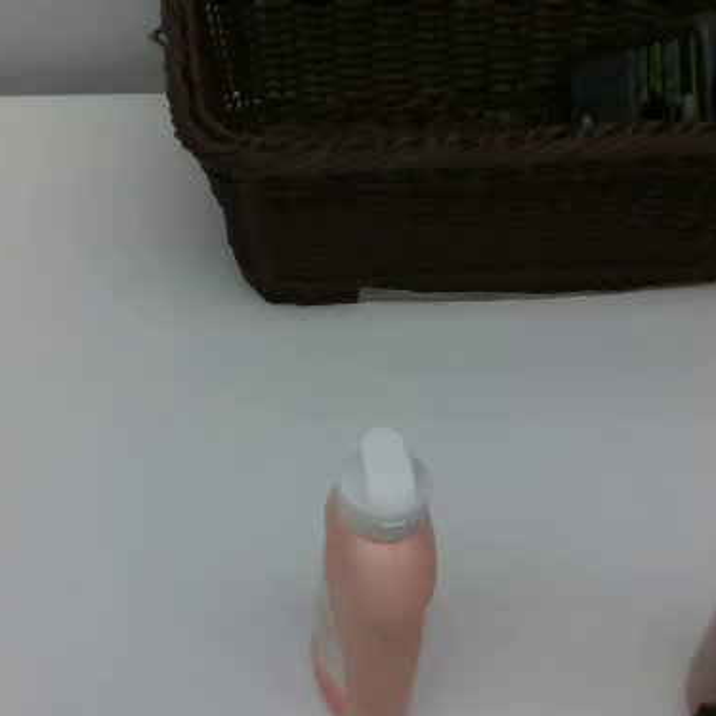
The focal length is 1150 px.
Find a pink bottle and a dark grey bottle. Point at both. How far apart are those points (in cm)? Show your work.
Pink bottle: at (379, 611), depth ≈ 34.4 cm
Dark grey bottle: at (695, 65), depth ≈ 49.0 cm
Gap in the image plane ≈ 25.6 cm
Depth gap = 49.0 - 34.4 = 14.6 cm
Straight-line distance = √(gap in the image plane² + depth gap²) = √(25.6² + 14.6²) = 29.5 cm
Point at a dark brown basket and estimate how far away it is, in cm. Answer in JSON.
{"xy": [495, 230], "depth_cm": 49.7}
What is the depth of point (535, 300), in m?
0.546
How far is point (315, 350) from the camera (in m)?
0.521
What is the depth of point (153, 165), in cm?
60.2
